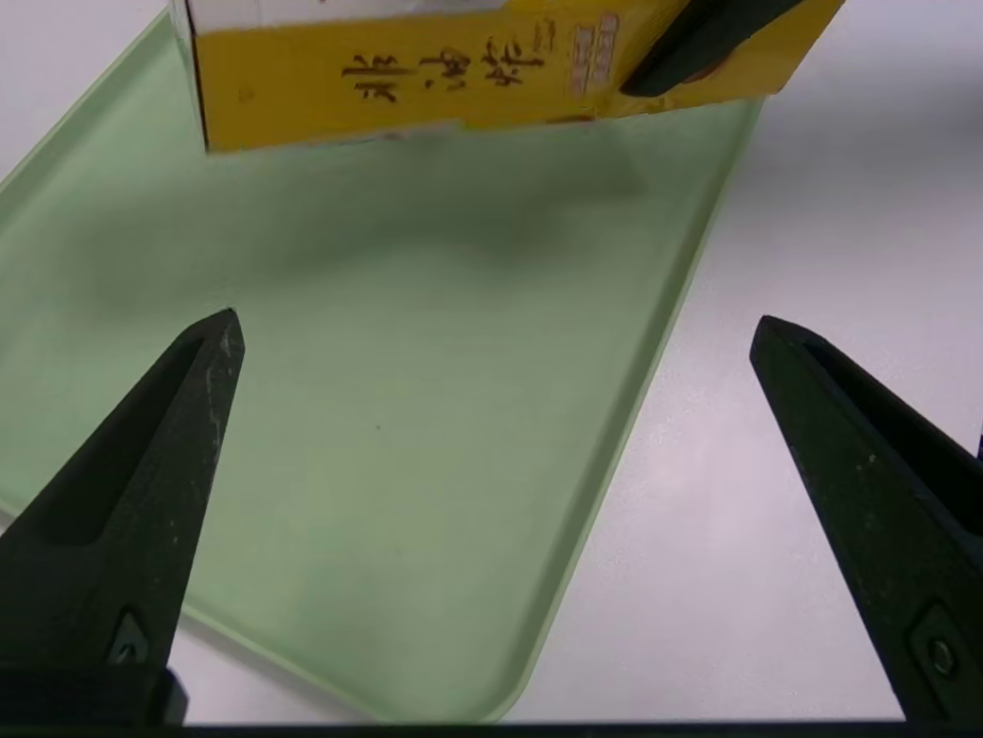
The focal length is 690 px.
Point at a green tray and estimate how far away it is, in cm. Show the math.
Location: (450, 270)
Edges: (5, 181), (625, 434)
Apparent span = √((625 − 5)² + (434 − 181)²) = 670 px
Real span ≈ 27.1 cm
Depth = focal length × real span ÷ apparent span = 690 × 27.1 ÷ 670 = 27.9 cm
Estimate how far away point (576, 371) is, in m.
0.28
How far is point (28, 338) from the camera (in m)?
0.26
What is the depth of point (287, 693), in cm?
23.1
